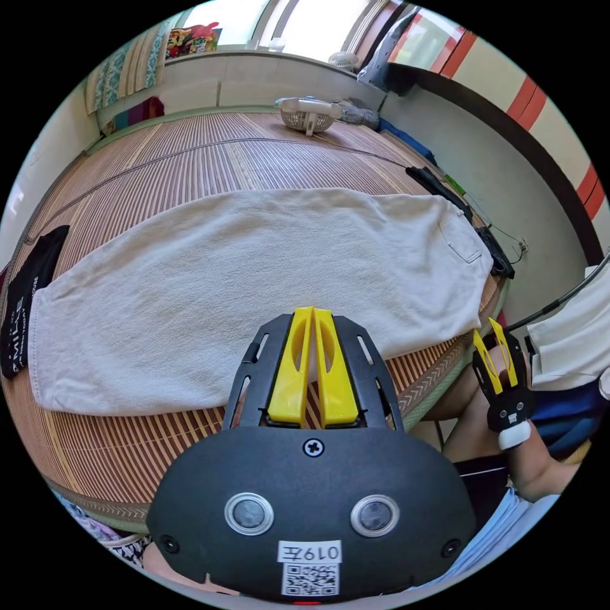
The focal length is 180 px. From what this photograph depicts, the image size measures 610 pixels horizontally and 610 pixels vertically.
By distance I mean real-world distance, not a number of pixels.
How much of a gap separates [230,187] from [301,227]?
17.2 centimetres

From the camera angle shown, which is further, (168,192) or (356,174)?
(356,174)

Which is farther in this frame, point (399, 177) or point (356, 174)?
point (399, 177)

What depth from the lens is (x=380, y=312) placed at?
0.23 metres

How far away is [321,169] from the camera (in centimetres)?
37.8

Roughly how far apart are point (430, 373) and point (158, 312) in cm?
37.3

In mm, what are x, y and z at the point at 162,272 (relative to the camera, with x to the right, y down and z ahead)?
(-172, -45, 167)

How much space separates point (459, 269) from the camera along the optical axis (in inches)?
13.43

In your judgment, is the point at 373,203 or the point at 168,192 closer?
the point at 168,192

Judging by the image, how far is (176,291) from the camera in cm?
16.8

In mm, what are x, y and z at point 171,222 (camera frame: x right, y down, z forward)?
(-189, -121, 187)

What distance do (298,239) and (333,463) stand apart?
0.804 ft

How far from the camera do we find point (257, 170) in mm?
312

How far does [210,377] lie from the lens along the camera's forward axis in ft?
0.48

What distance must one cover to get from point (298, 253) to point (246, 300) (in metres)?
0.09

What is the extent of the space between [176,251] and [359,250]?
0.848 feet

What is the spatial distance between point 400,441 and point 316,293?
7.09 inches

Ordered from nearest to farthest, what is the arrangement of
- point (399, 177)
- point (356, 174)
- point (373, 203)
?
point (373, 203) < point (356, 174) < point (399, 177)

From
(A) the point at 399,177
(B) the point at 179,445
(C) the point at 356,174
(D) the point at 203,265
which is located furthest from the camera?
(A) the point at 399,177

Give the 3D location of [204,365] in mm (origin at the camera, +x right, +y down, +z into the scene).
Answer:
(-98, 52, 149)

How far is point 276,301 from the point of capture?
19.9 cm

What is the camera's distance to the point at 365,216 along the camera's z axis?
30.8 cm

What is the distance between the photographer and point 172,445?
0.12 m
